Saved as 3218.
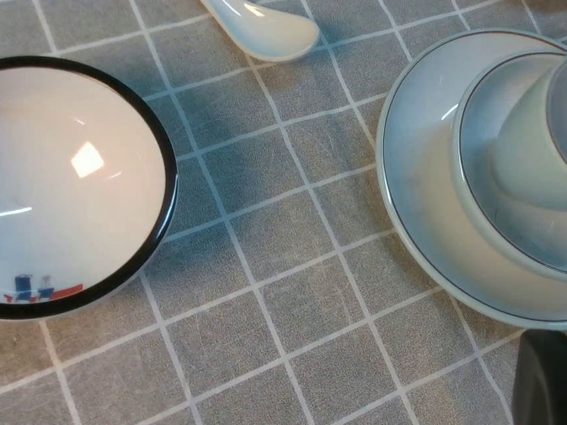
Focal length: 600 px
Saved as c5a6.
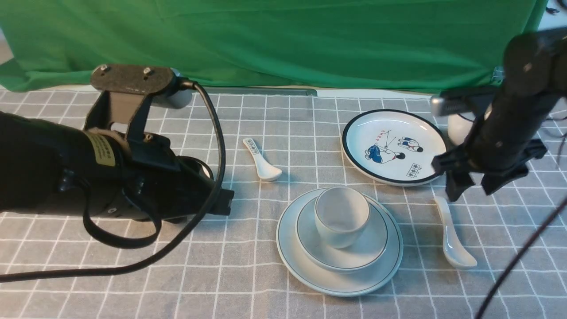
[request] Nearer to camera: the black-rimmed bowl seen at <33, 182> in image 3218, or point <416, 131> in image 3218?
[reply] The black-rimmed bowl seen at <33, 182> in image 3218.
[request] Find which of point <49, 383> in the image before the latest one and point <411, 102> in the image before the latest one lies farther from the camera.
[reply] Point <411, 102> in the image before the latest one.
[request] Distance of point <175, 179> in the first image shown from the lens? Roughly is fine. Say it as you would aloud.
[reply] Ten inches.
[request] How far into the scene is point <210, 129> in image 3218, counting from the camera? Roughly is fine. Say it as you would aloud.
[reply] Thirteen inches.
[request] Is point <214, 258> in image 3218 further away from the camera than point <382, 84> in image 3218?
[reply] No.
